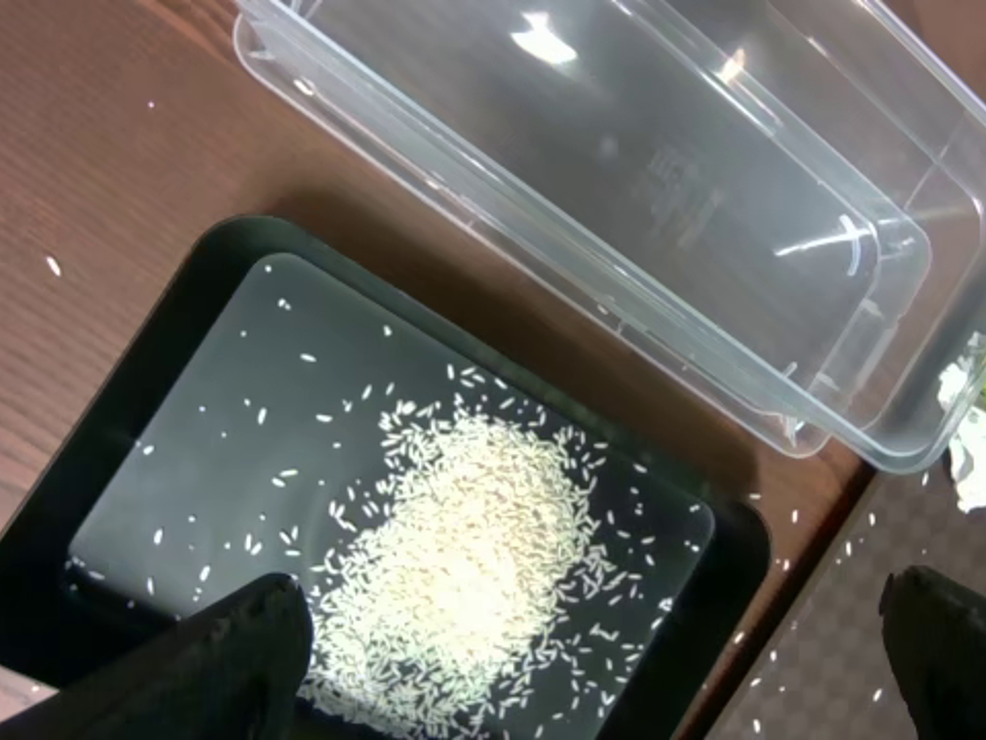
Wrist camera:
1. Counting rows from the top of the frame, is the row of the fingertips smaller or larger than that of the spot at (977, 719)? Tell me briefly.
The row number is smaller for the fingertips.
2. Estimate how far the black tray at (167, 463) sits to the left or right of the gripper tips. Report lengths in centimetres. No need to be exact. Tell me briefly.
About 17 cm left.
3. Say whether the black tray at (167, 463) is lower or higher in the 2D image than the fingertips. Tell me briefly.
In the 2D image, the black tray at (167, 463) appears higher than the fingertips.
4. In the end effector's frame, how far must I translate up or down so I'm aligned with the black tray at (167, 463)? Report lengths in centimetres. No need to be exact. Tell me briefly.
The gripper should go 8 cm down.
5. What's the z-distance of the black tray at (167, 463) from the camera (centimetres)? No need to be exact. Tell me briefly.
The black tray at (167, 463) sits about 27 cm away.
